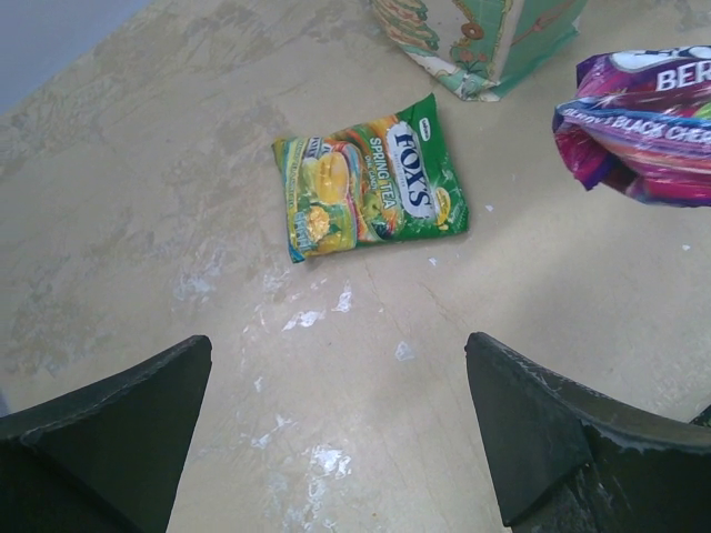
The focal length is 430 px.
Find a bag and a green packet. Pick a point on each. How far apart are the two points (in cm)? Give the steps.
Bag: at (480, 47), depth ≈ 35.6 cm
Green packet: at (376, 182), depth ≈ 38.6 cm
Offset in the image plane ≈ 13.7 cm
Depth offset = 38.6 - 35.6 = 3.0 cm
Straight-line distance = √(offset in the image plane² + depth offset²) = √(13.7² + 3.0²) = 14.0 cm
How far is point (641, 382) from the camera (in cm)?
34.1
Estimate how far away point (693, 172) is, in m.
0.16
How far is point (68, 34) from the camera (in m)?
0.52
